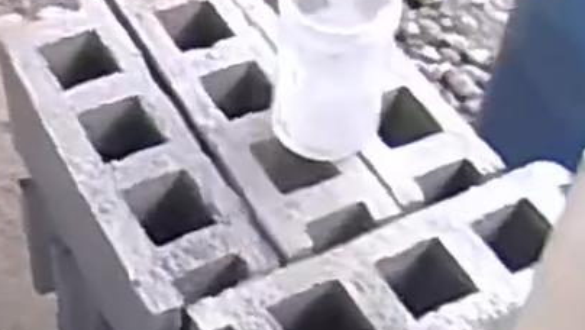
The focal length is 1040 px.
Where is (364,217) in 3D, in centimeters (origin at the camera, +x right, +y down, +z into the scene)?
(6.7, 4.9, 97.1)

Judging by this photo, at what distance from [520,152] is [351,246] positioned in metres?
0.551

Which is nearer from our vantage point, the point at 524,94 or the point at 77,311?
the point at 77,311

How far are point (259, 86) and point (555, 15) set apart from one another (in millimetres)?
461

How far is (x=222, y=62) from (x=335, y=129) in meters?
0.168

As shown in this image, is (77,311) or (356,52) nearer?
(356,52)

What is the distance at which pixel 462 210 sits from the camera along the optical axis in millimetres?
1000

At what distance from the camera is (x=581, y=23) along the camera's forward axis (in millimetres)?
1319

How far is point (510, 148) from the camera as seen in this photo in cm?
145.5

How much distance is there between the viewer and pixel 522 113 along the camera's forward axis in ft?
4.687

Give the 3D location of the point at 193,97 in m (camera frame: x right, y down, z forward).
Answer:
(-0.101, -0.069, 1.050)

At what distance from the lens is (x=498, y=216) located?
1.000 metres

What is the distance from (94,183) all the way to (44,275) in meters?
0.323

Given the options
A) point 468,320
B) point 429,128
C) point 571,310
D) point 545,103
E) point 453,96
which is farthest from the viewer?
point 453,96

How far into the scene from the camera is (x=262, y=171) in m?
0.985

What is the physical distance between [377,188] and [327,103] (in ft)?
0.309

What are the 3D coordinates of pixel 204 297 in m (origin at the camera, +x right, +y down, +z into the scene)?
(-0.076, 0.115, 0.897)

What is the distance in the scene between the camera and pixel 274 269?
91.9 centimetres

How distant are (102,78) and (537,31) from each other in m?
0.618

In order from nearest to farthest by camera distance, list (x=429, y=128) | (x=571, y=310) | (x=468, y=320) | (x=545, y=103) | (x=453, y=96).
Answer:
(x=571, y=310)
(x=468, y=320)
(x=429, y=128)
(x=545, y=103)
(x=453, y=96)

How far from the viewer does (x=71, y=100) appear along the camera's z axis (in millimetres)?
1021

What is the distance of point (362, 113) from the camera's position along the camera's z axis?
0.999 m

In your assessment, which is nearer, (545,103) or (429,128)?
(429,128)
